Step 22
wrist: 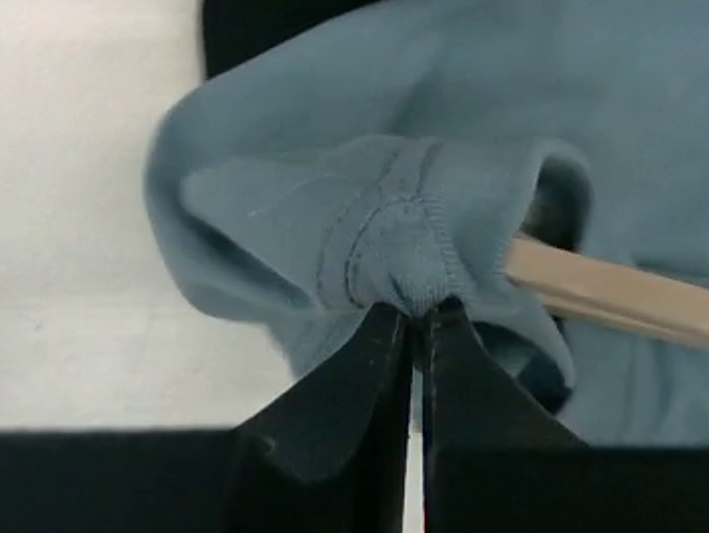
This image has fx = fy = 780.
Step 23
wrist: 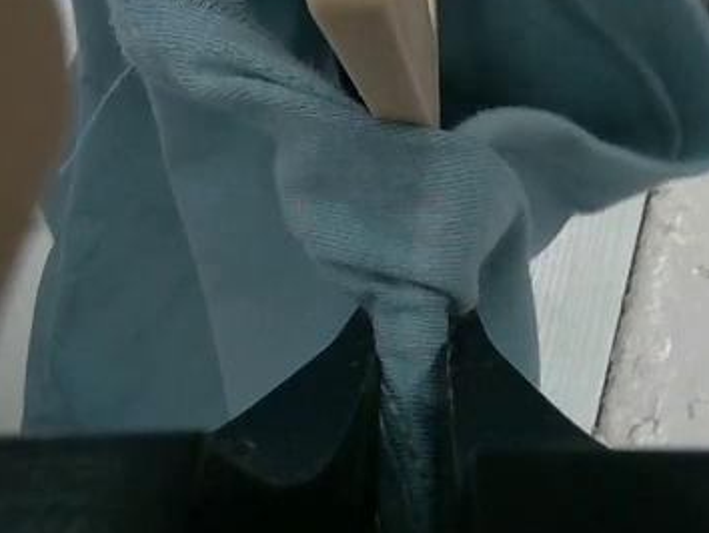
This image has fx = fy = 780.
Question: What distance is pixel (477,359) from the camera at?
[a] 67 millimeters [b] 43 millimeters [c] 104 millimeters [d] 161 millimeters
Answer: [c]

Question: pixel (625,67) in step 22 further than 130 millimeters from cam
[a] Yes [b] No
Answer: [a]

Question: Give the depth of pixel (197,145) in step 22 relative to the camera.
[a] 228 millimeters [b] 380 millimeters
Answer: [a]

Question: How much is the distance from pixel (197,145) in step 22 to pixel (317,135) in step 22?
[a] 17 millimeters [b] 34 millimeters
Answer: [b]

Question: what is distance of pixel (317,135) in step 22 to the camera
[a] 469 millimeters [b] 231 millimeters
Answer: [b]

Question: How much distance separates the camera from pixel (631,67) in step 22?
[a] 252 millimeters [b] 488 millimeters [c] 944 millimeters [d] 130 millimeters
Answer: [a]

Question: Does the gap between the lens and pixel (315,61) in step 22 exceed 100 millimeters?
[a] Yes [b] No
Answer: [a]

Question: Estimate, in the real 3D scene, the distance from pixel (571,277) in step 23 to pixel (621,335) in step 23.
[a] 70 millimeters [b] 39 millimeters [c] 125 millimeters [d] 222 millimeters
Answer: [b]

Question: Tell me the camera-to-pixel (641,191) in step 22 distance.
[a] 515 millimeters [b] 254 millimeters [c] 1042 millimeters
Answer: [b]

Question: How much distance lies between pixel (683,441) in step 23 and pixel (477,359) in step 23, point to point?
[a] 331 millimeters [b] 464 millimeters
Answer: [a]

